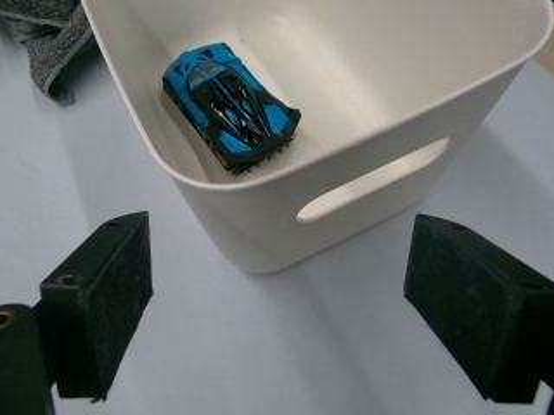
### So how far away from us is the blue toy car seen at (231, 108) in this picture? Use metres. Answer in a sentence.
It's 0.291 meters away.

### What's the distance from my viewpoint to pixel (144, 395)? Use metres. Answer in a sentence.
That's 0.237 meters.

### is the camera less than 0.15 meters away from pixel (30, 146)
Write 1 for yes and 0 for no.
0

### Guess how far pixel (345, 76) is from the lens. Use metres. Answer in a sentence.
Its depth is about 0.337 meters.

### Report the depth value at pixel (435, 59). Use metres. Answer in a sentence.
It's about 0.248 meters away.

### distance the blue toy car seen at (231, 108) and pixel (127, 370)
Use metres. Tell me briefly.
Close to 0.204 meters.

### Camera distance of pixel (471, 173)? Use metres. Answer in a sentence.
Its depth is about 0.294 meters.

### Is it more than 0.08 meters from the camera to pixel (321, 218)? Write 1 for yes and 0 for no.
1

